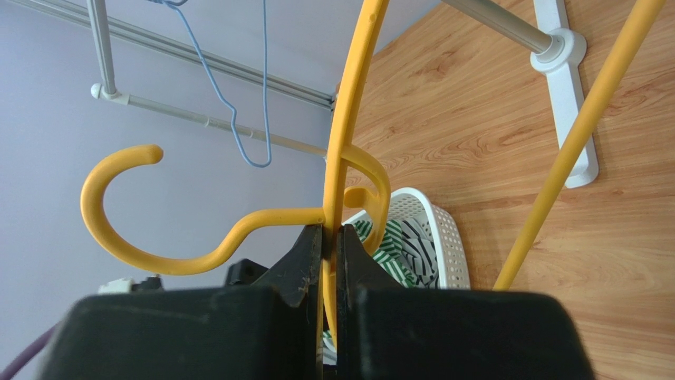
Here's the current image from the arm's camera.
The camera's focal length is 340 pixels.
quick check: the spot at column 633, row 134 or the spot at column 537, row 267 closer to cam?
spot at column 633, row 134

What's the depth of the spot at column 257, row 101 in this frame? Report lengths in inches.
40

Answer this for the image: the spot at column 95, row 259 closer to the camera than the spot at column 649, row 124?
No

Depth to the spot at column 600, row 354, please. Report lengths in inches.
14

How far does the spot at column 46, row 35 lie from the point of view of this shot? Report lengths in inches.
30

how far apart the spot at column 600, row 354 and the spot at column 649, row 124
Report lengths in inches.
10

